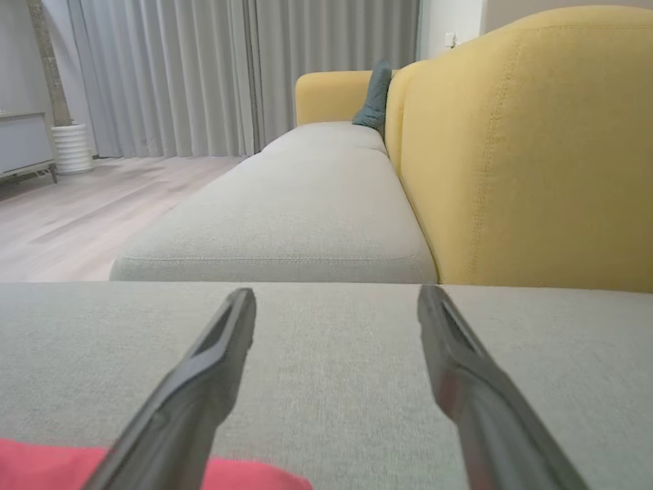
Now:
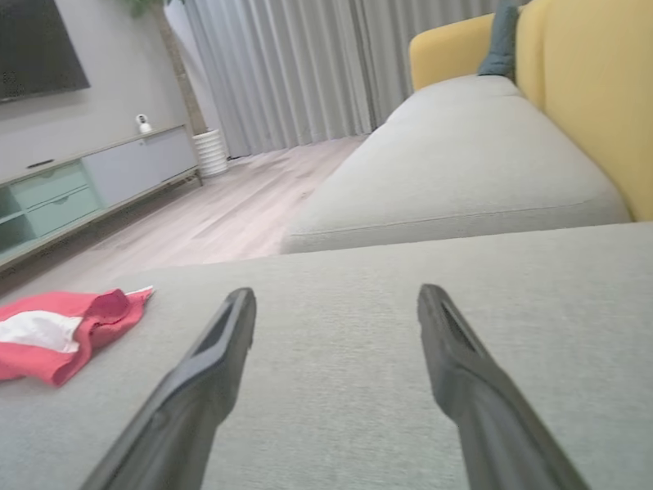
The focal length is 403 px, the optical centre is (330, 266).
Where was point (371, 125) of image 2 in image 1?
[254, 149]
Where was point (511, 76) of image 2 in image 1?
[380, 130]
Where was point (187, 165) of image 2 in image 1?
[41, 158]
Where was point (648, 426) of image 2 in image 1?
[352, 481]
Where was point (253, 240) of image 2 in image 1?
[103, 253]
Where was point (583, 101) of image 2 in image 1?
[420, 168]
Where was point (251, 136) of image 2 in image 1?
[124, 138]
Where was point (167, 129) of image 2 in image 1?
[20, 114]
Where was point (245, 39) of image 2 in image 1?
[130, 37]
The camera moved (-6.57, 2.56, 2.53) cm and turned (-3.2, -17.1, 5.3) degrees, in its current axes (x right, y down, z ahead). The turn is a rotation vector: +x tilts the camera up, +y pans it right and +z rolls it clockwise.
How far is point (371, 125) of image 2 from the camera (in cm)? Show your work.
Same point in image 1: (254, 149)
Lens distortion: small
Without the rotation = (254, 149) rotated by (3.2, 17.1, -5.3) degrees = (363, 128)
Shift in x = 363 - 371 = -8 px, too small to triangulate
Depth by eye ≈ 378.2 cm
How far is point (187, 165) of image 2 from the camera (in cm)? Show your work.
Same point in image 1: (41, 158)
Lens distortion: small
Without the rotation = (41, 158) rotated by (3.2, 17.1, -5.3) degrees = (184, 170)
Shift in y = 170 - 165 = 5 px, too small to triangulate
Depth by eye ≈ 316.5 cm
